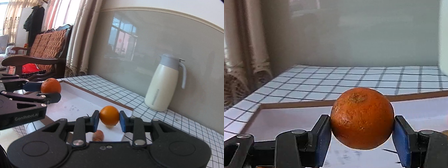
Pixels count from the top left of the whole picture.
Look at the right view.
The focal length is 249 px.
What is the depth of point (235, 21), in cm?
66.9
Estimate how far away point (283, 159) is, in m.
0.079
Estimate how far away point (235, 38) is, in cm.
66.9
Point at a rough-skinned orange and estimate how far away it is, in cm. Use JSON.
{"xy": [362, 118], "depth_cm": 13.6}
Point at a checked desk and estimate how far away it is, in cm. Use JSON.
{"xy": [362, 76], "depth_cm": 63.1}
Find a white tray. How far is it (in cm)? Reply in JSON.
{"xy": [283, 117], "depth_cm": 39.0}
